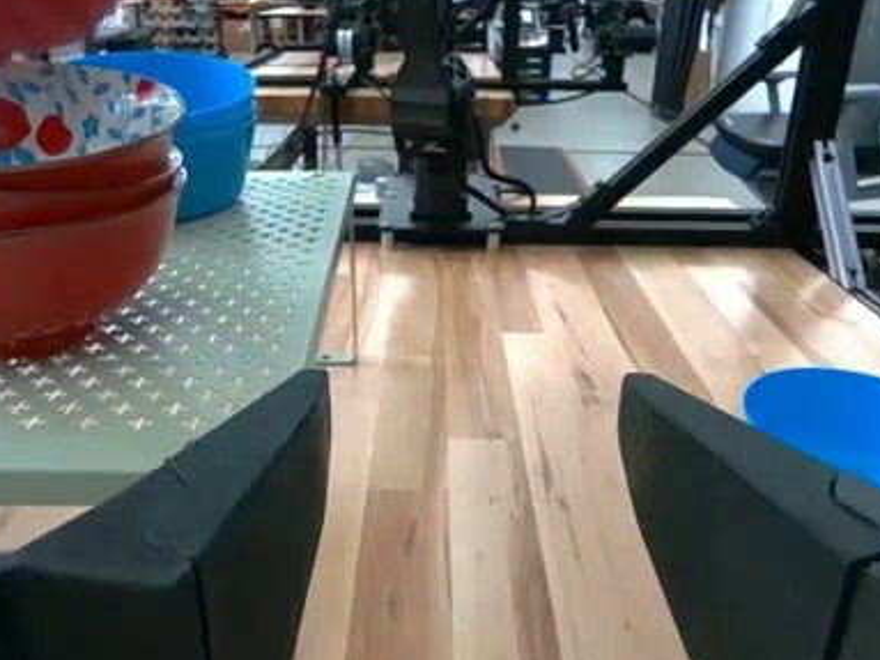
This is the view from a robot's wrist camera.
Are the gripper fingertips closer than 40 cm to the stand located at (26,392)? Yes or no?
Yes
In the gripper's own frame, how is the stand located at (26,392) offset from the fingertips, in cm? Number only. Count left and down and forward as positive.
[13.6, 5.8, 11.2]
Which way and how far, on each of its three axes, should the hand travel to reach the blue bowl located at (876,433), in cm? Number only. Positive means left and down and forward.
[-24.9, 17.0, 27.2]
